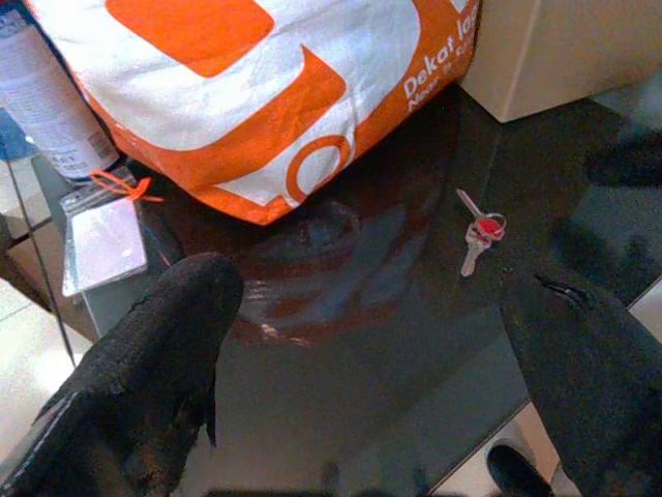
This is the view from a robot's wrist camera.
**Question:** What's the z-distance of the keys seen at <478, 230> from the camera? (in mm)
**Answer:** About 312 mm from the camera.

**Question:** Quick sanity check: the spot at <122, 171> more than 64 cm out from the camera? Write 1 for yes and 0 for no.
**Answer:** 0

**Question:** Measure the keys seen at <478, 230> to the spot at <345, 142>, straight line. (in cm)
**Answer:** Roughly 11.9 cm.

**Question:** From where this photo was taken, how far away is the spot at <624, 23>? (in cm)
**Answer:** The spot at <624, 23> sits about 33.6 cm away.

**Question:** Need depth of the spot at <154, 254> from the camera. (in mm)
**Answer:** 336 mm or so.

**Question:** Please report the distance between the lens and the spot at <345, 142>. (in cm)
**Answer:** 31.6 cm from the camera.

